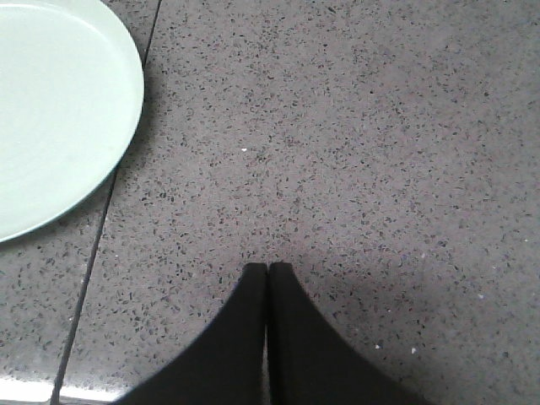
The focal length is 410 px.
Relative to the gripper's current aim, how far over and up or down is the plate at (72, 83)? I'd say 11.8 cm left and 3.8 cm up.
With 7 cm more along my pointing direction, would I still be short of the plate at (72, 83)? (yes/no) yes
